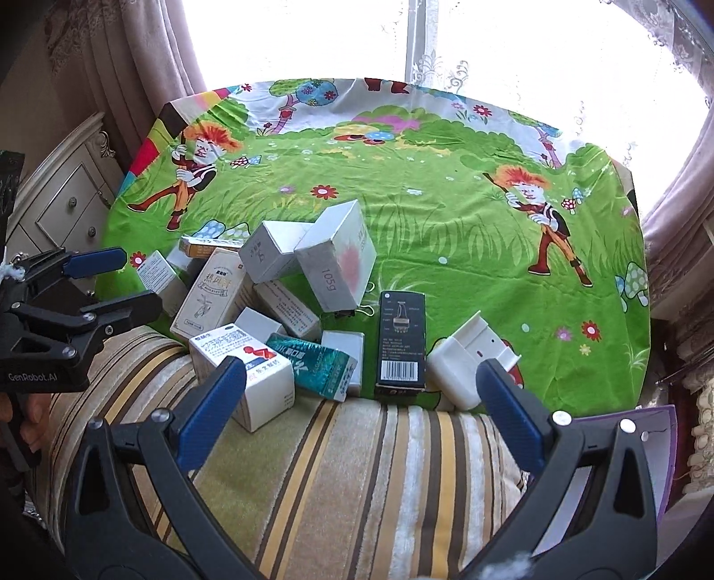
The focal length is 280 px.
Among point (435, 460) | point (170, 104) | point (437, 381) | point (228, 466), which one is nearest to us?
point (228, 466)

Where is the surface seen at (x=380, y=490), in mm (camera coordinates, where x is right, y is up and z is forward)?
(10, -116, 116)

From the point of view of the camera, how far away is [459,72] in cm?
47.7

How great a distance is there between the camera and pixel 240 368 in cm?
10.1

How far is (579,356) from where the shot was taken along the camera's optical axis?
22.6 cm

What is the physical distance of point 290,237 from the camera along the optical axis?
0.748 feet

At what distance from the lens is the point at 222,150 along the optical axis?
1.464 feet

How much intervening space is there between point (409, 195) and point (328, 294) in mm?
212

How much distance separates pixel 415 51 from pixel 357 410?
73.3 cm

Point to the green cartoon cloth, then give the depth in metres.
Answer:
[446,214], 0.342 metres

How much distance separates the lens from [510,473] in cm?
13.6

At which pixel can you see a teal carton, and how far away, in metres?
[313,364], 0.165 metres

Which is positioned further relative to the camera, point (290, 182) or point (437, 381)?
point (290, 182)

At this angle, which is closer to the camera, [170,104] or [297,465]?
[297,465]

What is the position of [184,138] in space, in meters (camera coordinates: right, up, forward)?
(-0.333, 0.261, 0.390)

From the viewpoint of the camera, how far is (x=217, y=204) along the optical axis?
364mm

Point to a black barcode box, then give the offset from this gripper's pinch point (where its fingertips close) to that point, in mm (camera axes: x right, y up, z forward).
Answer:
(400,344), offset (29, -15, 77)

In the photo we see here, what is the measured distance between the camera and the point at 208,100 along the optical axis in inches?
16.97

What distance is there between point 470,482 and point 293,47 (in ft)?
2.794

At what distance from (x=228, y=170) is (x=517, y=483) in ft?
1.834
